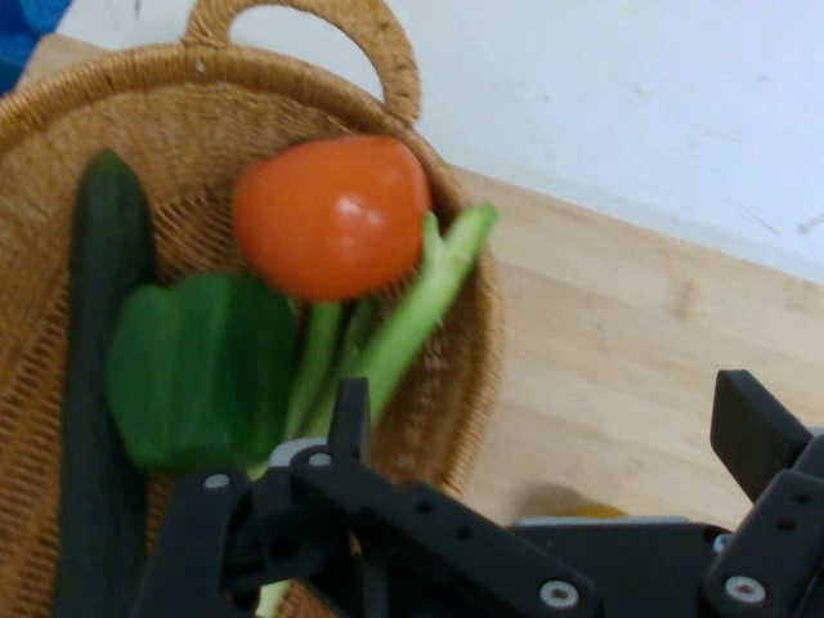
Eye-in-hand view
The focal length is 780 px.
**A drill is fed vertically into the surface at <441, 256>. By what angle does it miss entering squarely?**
approx. 27°

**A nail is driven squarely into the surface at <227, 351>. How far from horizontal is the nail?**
approx. 46°

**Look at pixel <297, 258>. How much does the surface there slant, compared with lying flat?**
approx. 51°

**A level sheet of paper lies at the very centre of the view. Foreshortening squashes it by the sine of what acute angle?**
approx. 74°

